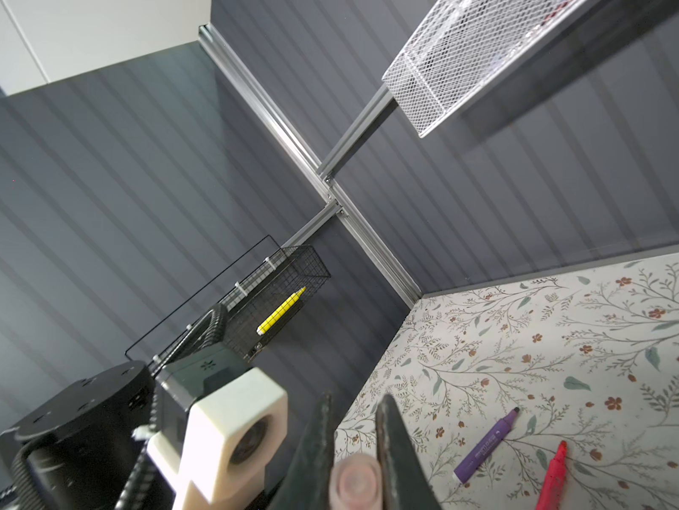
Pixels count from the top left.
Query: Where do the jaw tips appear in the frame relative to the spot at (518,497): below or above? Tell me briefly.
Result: In the frame, the jaw tips are above the spot at (518,497).
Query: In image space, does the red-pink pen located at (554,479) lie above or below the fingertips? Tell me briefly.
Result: In the image, the red-pink pen located at (554,479) is below the fingertips.
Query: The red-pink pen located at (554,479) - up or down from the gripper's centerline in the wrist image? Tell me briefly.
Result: Go down.
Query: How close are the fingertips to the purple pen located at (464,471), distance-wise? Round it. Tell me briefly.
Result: 0.38 metres, roughly.
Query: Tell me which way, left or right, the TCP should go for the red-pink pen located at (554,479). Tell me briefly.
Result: Right for the red-pink pen located at (554,479).
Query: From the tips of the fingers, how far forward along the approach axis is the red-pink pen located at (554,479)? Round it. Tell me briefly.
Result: Roughly 0.10 metres ahead of the tips.
